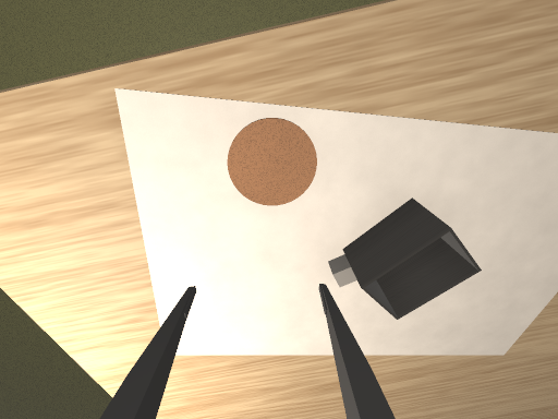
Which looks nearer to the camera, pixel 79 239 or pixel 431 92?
pixel 431 92

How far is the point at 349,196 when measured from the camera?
259mm

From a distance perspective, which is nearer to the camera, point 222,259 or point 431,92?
point 431,92

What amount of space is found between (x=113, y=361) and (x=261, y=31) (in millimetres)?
475

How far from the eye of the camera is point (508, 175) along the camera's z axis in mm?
258

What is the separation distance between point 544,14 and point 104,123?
1.243ft

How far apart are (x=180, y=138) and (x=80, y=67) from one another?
3.637 feet

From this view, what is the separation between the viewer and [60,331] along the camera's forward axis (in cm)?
33.1

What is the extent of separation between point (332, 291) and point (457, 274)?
14.1 centimetres

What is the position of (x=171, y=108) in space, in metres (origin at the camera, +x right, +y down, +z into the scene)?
(-0.093, -0.087, 0.210)

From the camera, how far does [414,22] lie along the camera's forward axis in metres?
0.193

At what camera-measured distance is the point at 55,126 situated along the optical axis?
0.698ft

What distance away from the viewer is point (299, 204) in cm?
26.0

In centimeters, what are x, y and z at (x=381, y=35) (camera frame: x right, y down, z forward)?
(8.3, -14.1, 19.6)

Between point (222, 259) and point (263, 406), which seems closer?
point (222, 259)

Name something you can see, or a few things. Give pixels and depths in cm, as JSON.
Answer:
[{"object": "coaster", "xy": [271, 162], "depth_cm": 23.2}, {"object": "bin", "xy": [415, 272], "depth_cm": 27.9}, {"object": "block", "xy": [342, 271], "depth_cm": 27.7}]

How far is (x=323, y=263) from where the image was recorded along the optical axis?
30.0 centimetres

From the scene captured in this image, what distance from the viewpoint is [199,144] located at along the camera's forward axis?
0.225 m
